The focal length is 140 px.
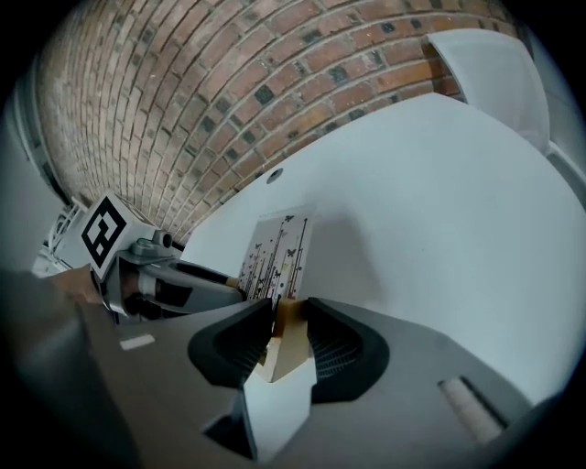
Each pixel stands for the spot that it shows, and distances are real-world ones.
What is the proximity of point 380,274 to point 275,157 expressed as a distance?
1.390 ft

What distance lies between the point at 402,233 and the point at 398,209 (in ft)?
0.095

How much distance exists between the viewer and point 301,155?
1.087ft

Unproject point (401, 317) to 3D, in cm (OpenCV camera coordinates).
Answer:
(8.6, 6.7, 8.2)

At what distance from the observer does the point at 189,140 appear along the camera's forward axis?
341 millimetres

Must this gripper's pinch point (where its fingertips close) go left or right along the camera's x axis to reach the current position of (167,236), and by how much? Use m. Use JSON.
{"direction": "left", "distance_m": 0.151}

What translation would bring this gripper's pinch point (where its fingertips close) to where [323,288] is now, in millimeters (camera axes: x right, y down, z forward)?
(40, 5, 30)

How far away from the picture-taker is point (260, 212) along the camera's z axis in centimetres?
30.7

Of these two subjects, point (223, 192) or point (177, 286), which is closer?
point (177, 286)

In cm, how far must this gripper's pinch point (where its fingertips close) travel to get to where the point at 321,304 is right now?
3.2

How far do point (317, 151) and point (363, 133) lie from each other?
0.111 m

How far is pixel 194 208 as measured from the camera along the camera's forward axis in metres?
0.618

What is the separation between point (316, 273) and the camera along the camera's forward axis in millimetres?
150

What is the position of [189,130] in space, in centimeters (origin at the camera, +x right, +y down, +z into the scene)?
(-31.9, -32.0, 31.3)

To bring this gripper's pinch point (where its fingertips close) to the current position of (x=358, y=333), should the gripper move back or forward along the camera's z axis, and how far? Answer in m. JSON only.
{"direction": "back", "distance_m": 0.049}

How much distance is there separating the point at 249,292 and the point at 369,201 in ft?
0.560

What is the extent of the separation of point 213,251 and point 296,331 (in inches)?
14.01

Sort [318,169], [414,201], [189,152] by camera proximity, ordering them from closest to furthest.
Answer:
[414,201]
[318,169]
[189,152]

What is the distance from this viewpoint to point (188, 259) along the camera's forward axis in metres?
0.538

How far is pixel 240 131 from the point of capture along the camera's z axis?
333 mm

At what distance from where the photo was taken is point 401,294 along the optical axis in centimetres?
9.0

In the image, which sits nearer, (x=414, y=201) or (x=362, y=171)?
(x=414, y=201)

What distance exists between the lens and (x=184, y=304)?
9.3 cm

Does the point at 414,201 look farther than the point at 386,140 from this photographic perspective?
No

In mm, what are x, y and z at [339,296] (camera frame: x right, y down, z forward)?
(46, 61, 123)

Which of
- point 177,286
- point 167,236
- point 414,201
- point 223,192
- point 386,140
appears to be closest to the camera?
point 177,286

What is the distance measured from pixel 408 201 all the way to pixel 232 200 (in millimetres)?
541
